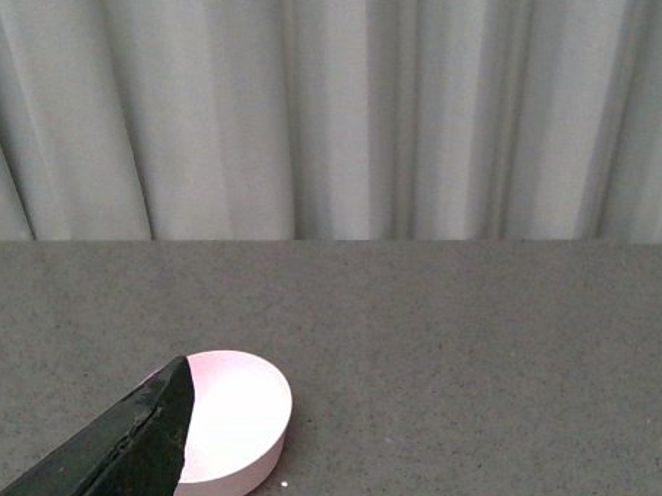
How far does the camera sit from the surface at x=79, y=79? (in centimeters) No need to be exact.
61 cm.

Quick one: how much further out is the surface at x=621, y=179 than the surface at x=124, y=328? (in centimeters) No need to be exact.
13 cm.

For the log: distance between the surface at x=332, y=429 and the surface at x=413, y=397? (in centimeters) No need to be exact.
7 cm.

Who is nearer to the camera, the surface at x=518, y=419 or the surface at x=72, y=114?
The surface at x=518, y=419.

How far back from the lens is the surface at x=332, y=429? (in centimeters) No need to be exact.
46 cm.

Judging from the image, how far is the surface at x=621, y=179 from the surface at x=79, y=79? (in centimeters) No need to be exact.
64 cm.

